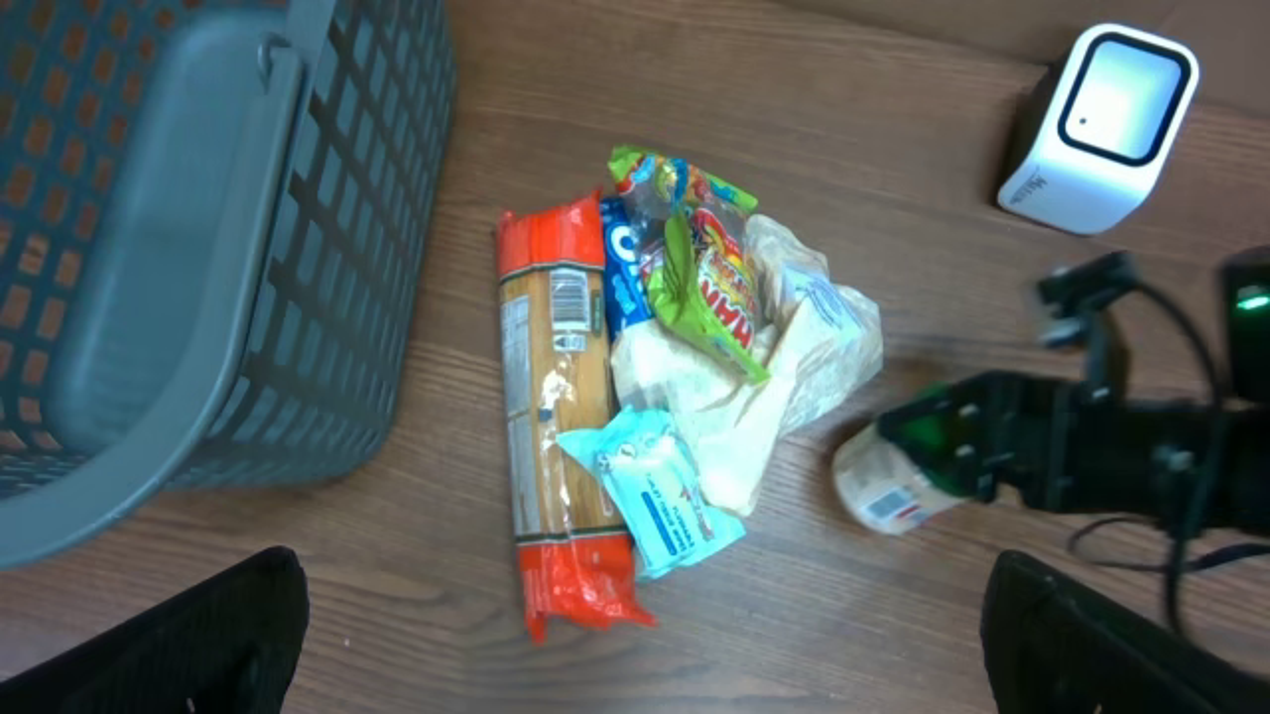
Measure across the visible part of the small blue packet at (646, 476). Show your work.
Real span ≈ 10.3 cm
Opposite edges: (613, 421), (696, 560)
Apparent span = √((696 − 613)² + (560 − 421)²) = 162 px
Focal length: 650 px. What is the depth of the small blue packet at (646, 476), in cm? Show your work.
Distance = focal length × real span / apparent span = 650 × 10.3 / 162 = 41.3 cm
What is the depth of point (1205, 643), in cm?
43.7
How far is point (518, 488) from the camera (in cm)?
41.7
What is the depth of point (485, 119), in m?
0.530
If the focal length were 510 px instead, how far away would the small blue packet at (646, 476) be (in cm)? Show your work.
Distance = focal length × real span / apparent span = 510 × 10.3 / 162 = 32.4 cm
